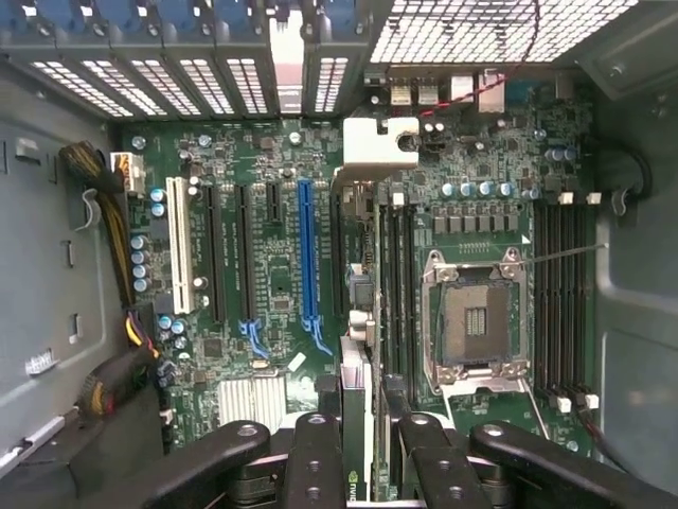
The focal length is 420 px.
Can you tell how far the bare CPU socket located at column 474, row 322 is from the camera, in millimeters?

293 millimeters

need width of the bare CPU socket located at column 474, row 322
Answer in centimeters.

4.8 centimeters

